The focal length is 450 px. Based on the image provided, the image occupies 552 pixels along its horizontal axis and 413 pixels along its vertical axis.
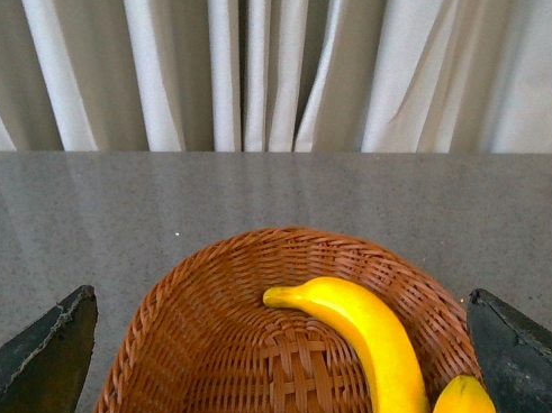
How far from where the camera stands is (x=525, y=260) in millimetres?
481

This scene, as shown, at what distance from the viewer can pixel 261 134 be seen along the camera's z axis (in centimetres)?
66.5

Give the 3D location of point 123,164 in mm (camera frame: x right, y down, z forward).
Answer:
(-227, -63, 650)

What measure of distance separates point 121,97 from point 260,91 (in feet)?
0.732

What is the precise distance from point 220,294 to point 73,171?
14.47 inches

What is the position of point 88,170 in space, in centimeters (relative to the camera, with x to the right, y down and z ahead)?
(-27.2, -5.3, 63.1)

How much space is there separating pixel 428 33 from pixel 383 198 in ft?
0.677

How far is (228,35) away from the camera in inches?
22.67

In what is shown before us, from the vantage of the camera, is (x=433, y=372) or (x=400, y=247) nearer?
(x=433, y=372)

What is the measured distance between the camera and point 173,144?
0.680 metres

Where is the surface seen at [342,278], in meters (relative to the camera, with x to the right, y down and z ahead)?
(0.056, 0.062, 0.389)

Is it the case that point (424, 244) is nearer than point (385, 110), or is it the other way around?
point (424, 244)

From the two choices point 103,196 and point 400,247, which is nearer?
point 400,247

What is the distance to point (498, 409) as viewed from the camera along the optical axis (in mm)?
93

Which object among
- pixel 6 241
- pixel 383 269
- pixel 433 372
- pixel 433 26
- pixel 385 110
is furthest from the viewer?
pixel 385 110

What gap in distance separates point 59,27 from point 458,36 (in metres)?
0.512

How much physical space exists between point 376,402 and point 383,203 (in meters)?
0.310

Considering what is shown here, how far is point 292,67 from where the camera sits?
0.593 meters

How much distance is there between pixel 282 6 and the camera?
0.546 meters

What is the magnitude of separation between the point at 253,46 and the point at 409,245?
0.314 meters

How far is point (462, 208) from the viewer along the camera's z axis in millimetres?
562

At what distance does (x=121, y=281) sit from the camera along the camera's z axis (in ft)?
1.447

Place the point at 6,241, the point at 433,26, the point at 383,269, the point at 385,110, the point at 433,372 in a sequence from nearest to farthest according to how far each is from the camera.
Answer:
the point at 433,372 → the point at 383,269 → the point at 6,241 → the point at 433,26 → the point at 385,110
